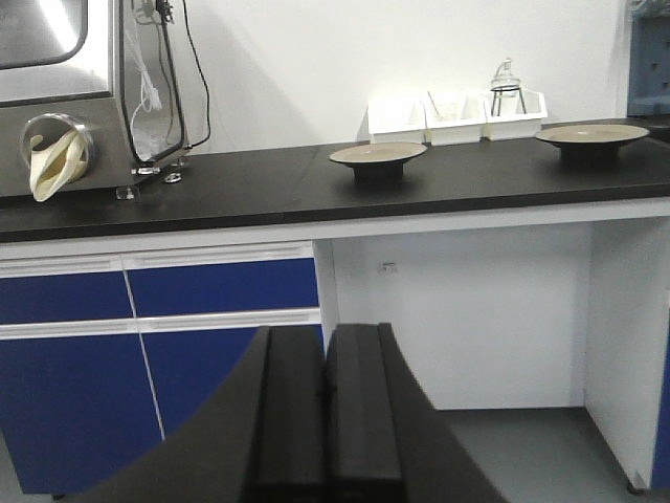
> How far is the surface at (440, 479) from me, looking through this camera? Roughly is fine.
Approx. 7 centimeters
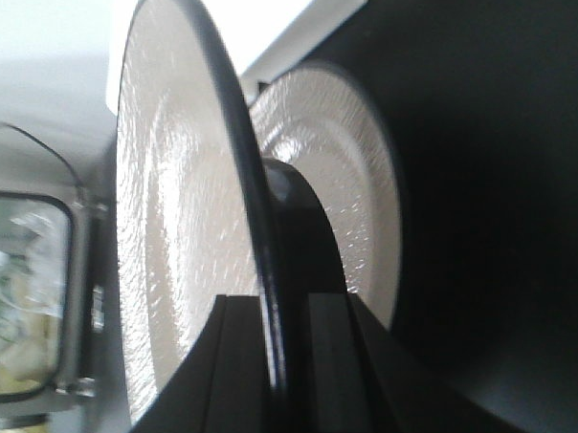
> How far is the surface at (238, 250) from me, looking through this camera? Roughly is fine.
Approx. 21 centimeters
